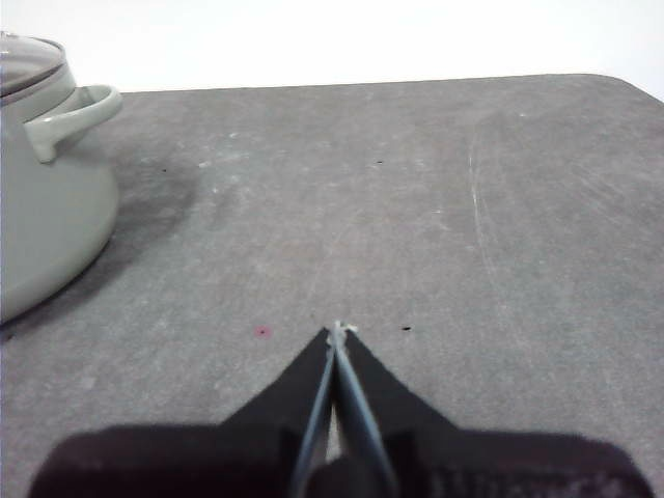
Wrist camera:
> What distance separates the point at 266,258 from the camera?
Maybe 0.355 m.
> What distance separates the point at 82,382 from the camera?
Maybe 0.265 m.
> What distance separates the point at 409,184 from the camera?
Maybe 0.445 m.
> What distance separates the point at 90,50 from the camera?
Maybe 0.683 m.
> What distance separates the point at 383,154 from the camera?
Maybe 0.504 m.
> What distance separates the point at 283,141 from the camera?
Maybe 0.541 m.
